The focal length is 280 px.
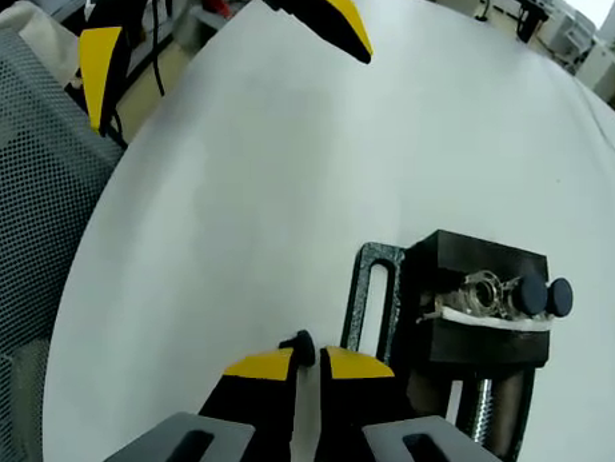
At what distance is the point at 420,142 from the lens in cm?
19.9

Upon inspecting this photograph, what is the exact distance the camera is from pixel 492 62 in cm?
28.3

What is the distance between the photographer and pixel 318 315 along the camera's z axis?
0.144 metres

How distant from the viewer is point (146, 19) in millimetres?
1148

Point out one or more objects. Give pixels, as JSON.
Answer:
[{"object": "small dark rubber stopper", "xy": [296, 345]}]

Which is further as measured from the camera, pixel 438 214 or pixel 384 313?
pixel 438 214

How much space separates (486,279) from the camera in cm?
10.7

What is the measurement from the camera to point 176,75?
4.246 ft

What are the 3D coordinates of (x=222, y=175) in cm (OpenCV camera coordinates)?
(-5.6, -3.6, 17.6)

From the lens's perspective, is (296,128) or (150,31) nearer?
(296,128)

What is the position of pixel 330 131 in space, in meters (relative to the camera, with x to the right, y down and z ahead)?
(0.017, -0.072, 0.196)

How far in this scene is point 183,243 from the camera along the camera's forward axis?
0.155m

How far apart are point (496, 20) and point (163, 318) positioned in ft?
12.521

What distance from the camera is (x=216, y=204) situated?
0.547ft

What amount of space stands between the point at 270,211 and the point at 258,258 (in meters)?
0.030

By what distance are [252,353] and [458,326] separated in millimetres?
99

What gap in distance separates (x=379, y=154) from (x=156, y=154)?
6.38 inches

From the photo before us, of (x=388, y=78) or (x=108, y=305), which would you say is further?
(x=388, y=78)
